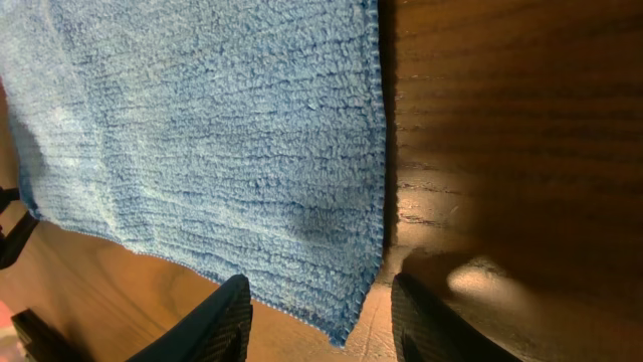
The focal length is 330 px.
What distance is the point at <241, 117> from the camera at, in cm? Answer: 10.9 centimetres
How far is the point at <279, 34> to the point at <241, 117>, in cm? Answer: 3.0 centimetres
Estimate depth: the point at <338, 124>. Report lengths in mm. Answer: 89 millimetres
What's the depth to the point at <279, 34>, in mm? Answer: 92 millimetres
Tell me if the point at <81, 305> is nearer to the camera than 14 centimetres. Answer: no
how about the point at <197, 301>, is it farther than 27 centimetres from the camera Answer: no
